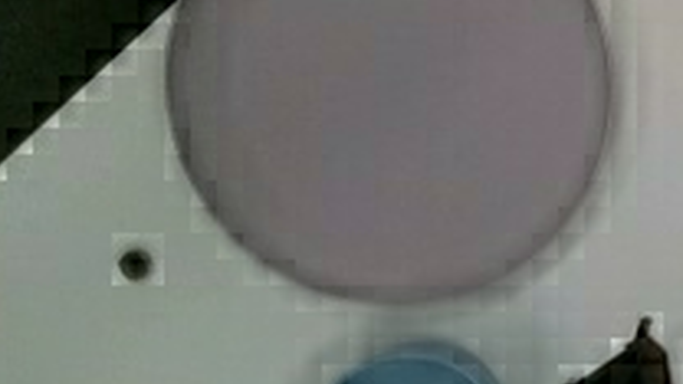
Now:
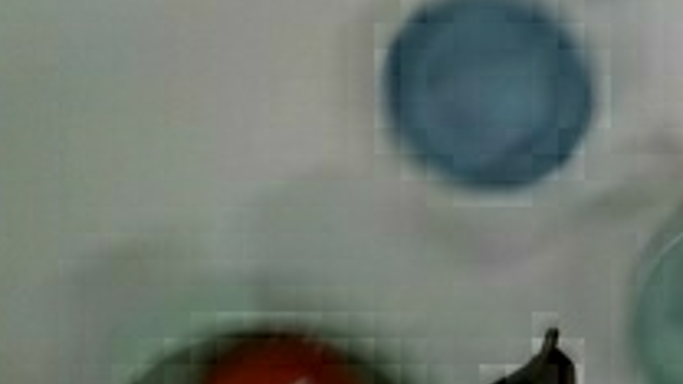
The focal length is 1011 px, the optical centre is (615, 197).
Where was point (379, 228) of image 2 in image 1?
out of view
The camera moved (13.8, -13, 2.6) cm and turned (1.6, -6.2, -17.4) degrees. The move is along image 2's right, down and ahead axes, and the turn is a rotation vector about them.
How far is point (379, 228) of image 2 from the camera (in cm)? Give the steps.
Match in image 1: out of view, so can't triangulate
Depth by eye ≈ 53.9 cm
